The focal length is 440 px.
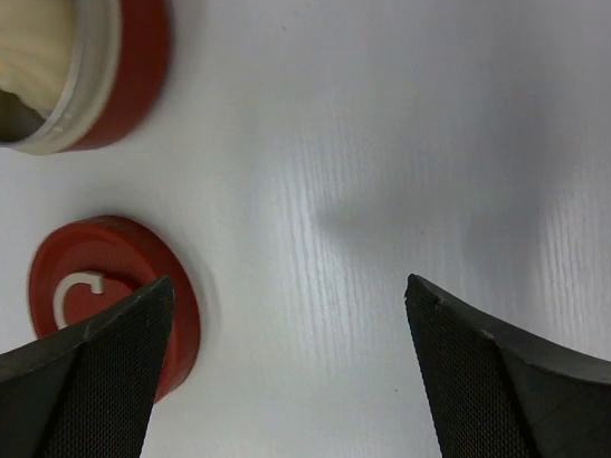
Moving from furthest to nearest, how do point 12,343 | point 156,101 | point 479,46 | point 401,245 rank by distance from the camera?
point 12,343 → point 156,101 → point 401,245 → point 479,46

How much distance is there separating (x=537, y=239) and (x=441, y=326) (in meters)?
0.081

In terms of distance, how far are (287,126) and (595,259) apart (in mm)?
135

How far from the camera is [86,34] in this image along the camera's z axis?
0.166m

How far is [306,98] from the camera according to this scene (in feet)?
0.635

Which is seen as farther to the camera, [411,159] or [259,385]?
[259,385]

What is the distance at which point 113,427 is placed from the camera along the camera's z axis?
0.324ft

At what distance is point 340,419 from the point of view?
0.219 meters

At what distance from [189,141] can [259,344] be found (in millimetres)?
111

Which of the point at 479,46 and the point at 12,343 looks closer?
the point at 479,46

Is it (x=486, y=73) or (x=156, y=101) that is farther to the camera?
(x=156, y=101)

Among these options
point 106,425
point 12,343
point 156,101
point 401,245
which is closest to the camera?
point 106,425

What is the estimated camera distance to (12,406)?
63 mm

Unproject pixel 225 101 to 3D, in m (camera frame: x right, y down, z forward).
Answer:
(-0.039, -0.062, 0.209)

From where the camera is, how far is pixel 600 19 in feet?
0.491

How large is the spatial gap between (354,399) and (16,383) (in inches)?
6.87

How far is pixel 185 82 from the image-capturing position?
0.214m

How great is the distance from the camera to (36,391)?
0.069m

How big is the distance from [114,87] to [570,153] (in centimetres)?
18.4

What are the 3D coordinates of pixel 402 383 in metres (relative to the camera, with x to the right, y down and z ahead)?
(0.045, 0.071, 0.203)

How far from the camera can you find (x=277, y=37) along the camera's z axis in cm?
19.3

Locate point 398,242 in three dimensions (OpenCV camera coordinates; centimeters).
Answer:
(4.0, 0.6, 19.1)

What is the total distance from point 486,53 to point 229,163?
0.122 m
